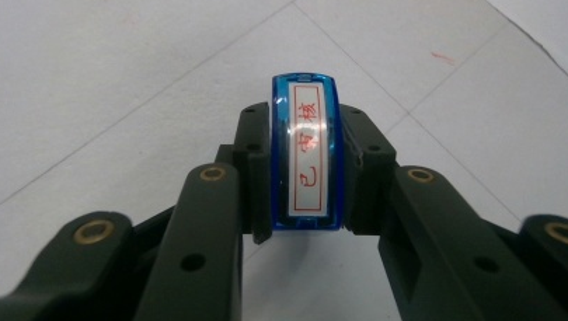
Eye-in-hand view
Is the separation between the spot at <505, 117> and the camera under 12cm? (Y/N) N
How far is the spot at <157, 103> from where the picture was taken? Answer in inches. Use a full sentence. The spot at <157, 103> appears at a camera distance of 6.0in.
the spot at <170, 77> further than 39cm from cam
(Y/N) N
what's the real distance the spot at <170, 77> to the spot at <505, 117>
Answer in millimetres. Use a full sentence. The vector from the spot at <170, 77> to the spot at <505, 117> has a length of 177mm.
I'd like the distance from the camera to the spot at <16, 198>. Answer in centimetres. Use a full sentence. The z-distance from the camera to the spot at <16, 198> is 13.6cm.
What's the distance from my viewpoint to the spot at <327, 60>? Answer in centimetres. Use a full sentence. The spot at <327, 60> lies at roughly 16.4cm from the camera.
